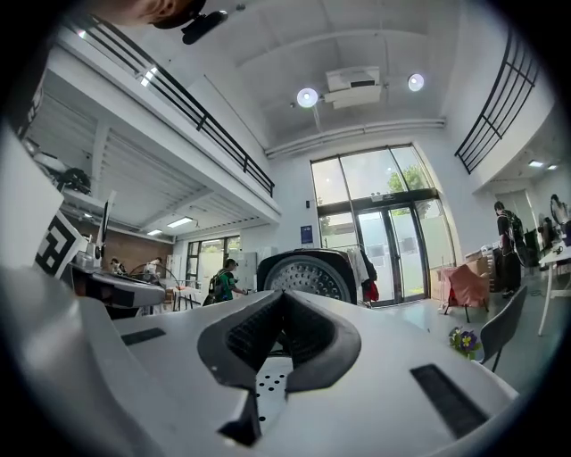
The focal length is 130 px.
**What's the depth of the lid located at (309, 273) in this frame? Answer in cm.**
about 31.6 centimetres

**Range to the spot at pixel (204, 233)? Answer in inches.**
about 184.2 inches

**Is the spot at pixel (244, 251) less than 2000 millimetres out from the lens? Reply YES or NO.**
NO

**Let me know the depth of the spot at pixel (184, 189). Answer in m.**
about 2.258 metres

